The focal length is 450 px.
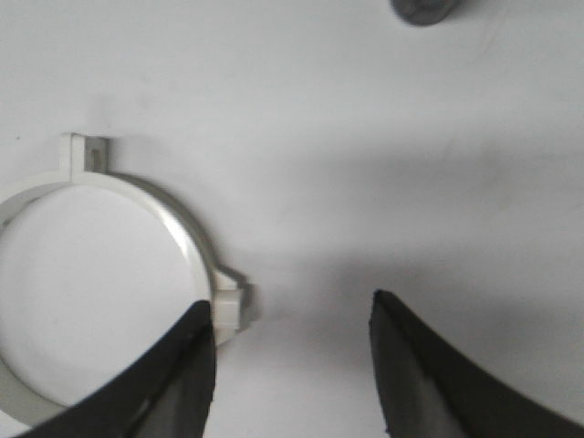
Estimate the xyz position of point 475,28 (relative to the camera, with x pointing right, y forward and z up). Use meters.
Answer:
(0.079, 0.193, 0.076)

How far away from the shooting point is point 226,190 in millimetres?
204

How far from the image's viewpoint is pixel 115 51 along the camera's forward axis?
205 millimetres

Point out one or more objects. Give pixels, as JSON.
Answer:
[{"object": "ring", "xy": [187, 229]}]

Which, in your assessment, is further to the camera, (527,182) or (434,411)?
(527,182)

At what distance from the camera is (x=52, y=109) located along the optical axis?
0.687ft

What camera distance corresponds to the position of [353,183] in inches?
7.87

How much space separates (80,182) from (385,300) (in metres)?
0.14

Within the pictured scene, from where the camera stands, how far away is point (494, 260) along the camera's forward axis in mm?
197

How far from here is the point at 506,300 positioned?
197mm

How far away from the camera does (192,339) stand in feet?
0.30

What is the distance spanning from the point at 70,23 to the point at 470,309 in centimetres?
22.1

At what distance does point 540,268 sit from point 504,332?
3.2cm

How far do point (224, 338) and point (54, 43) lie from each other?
15.5cm

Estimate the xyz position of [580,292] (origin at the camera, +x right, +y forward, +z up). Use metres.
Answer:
(0.125, 0.195, -0.036)

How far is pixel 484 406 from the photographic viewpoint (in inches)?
2.61

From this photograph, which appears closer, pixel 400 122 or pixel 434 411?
pixel 434 411
